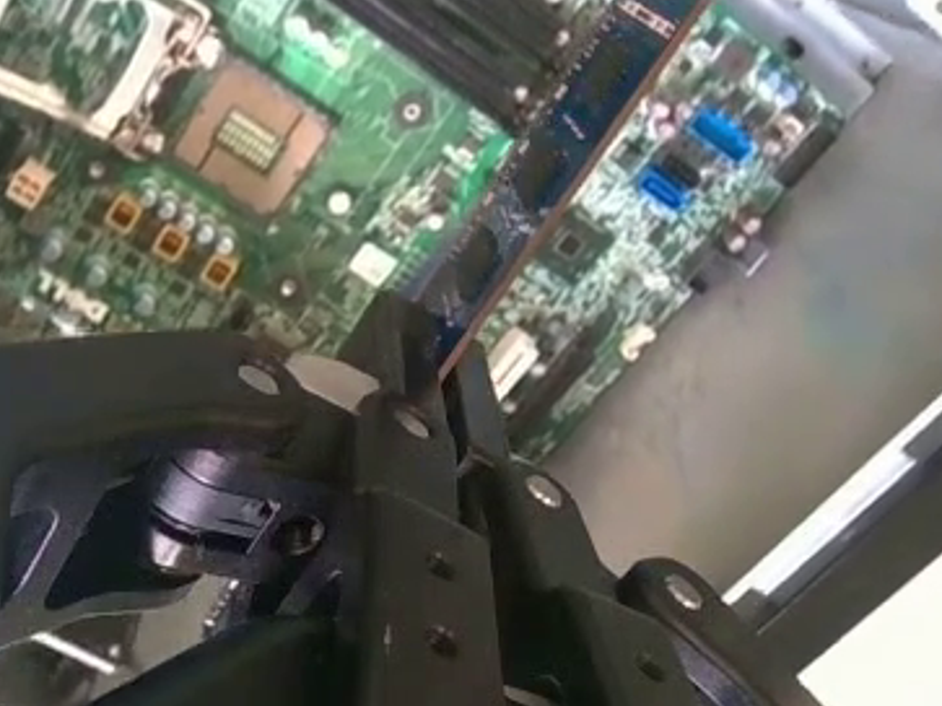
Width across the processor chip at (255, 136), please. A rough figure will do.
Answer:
4 cm
